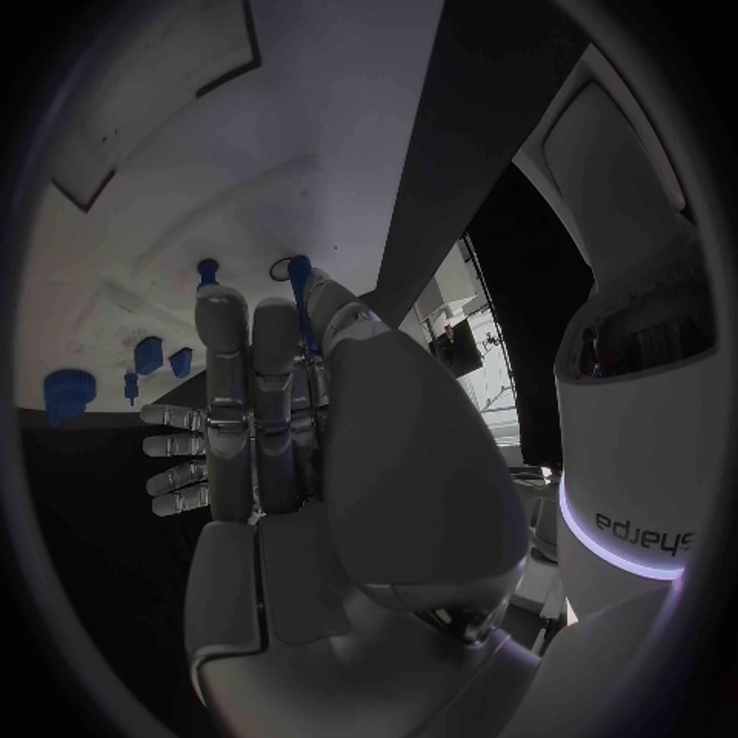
Would you say the spot at pixel <437, 212> sits under 10 inches away from the camera? Reply YES or NO. -> YES
Find the depth of the spot at pixel <359, 243>. I need it in inches. -> Depth: 5.9 inches.
What's the range from the camera to the spot at pixel <319, 168>, in inches? -> 3.1 inches.
